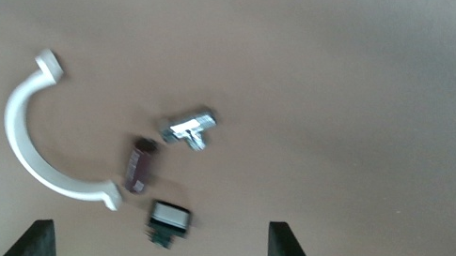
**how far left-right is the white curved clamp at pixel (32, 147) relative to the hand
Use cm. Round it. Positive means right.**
-17

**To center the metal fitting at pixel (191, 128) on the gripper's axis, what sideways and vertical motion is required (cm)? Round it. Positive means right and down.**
[2, -2]

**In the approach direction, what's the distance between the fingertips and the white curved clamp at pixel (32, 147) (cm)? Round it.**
28

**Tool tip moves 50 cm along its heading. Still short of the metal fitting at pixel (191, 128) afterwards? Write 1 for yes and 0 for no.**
0

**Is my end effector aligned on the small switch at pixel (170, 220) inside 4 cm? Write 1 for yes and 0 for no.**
0

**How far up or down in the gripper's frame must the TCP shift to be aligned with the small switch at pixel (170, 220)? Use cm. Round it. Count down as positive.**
10

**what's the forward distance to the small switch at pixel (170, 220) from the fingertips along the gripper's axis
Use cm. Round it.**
26

